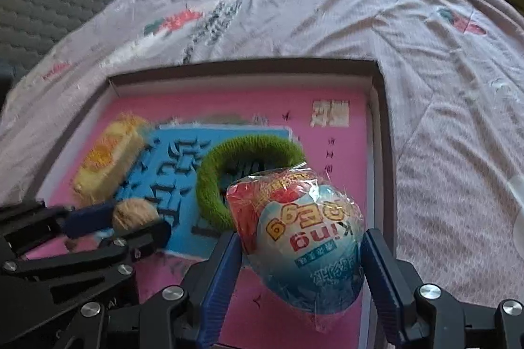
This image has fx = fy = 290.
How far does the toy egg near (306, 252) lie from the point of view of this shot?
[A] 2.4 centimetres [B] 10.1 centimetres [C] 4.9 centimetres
B
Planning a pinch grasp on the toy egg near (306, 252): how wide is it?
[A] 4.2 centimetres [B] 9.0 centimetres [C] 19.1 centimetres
A
